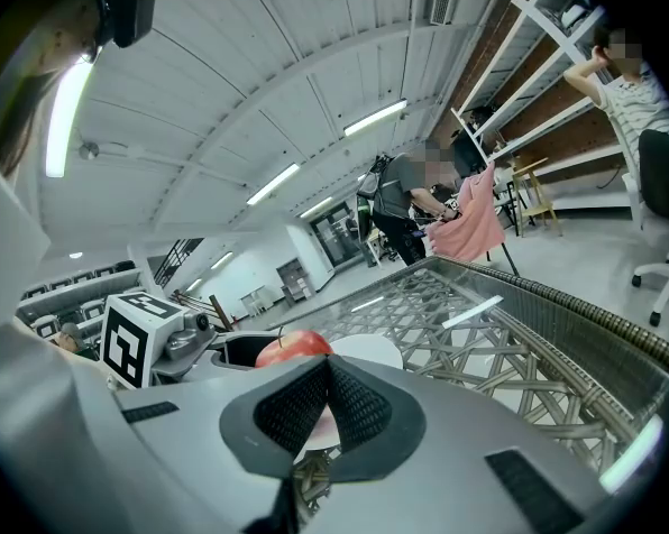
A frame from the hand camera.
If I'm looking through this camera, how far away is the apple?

0.14 m

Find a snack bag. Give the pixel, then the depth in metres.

No snack bag in view

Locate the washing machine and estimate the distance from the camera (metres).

Not in view

